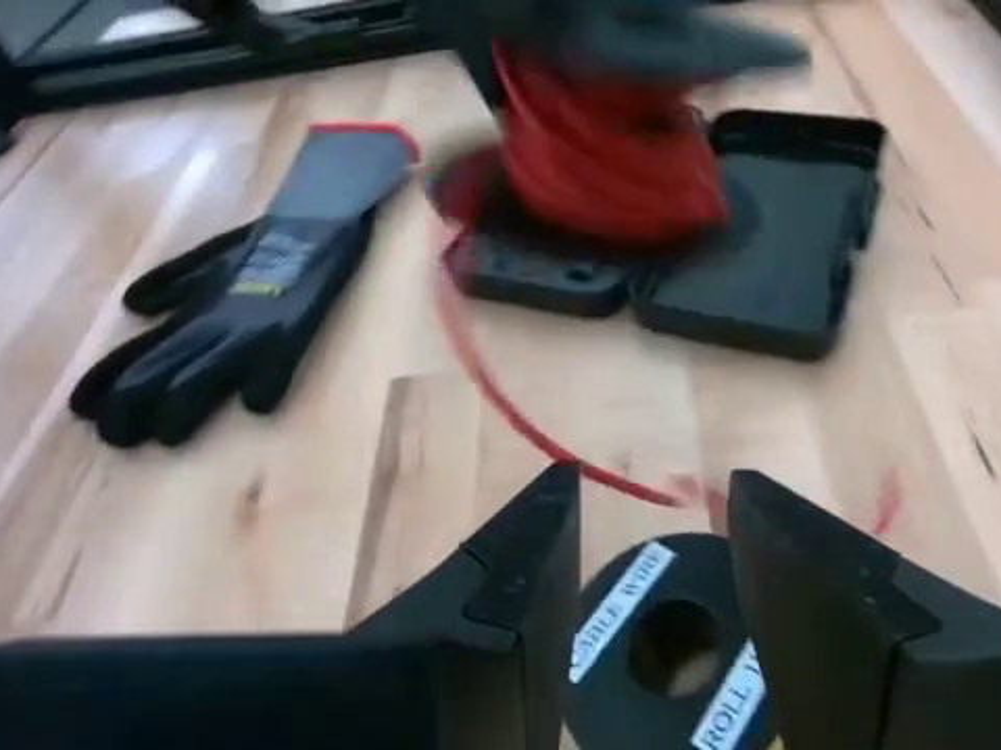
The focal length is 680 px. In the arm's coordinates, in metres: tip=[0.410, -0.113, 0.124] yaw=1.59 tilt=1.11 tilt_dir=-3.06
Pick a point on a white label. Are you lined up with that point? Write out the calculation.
White label: at (620, 613)
Spot straight below the gripper: (677, 682)
Error right in the picture ≈ -0.014 m
Error up in the picture ≈ 0.019 m
Picture right, in the arm's axes = (cos(yaw), sin(yaw)) = (cos(1.59), sin(1.59)) = (-0.019, 1.000)
Picture up, in the arm's axes = (-sin(yaw), cos(yaw)) = (-1.000, -0.019)
Move = error right * picture right + error up * picture up = -0.014 * (-0.019, 1.000) + 0.019 * (-1.000, -0.019) = (-0.019, -0.014) m
Target = tip + move = (0.410, -0.113) + (-0.019, -0.014) = (0.391, -0.127) m
Length of the move = sqrt((-0.019)^2 + (-0.014)^2) = 0.024 m
Lined up (within 0.02 m)? 0.024 >= 0.02, so no
